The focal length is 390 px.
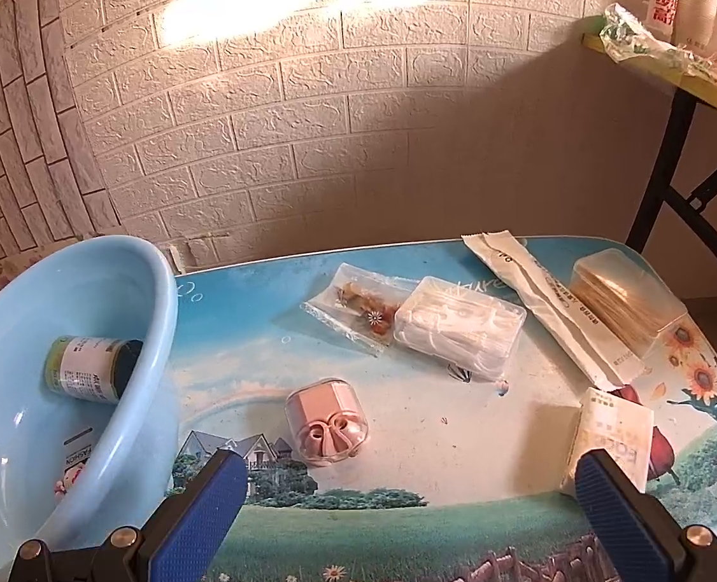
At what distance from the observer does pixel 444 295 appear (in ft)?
0.868

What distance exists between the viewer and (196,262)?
0.805 metres

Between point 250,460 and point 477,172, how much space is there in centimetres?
63.5

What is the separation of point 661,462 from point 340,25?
66.0cm

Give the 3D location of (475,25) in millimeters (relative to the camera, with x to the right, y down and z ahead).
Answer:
(165, -432, 499)

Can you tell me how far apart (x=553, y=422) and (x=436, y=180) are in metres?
0.569

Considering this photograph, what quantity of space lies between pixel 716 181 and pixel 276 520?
74.3 centimetres

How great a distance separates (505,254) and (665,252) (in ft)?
2.752

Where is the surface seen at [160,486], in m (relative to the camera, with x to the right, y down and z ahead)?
(-0.111, 0.100, 0.172)

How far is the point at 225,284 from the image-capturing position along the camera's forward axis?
0.339 meters

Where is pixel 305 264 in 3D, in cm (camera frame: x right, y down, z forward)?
(-4.7, -2.4, 34.5)

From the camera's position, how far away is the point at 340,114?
614 mm

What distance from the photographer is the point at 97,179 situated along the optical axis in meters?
0.649

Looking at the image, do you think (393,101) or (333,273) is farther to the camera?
(393,101)

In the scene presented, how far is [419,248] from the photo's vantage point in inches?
13.74

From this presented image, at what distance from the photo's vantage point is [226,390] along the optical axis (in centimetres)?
25.0

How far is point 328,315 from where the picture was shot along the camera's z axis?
27.5 centimetres

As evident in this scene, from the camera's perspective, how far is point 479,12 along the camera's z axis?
48.4 cm

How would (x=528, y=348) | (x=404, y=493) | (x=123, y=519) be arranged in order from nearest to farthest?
1. (x=123, y=519)
2. (x=404, y=493)
3. (x=528, y=348)

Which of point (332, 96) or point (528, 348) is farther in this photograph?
point (332, 96)

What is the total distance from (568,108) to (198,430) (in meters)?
0.728

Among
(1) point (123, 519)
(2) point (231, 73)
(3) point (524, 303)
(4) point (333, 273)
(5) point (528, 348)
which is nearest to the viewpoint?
(1) point (123, 519)

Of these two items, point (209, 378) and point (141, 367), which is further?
point (209, 378)
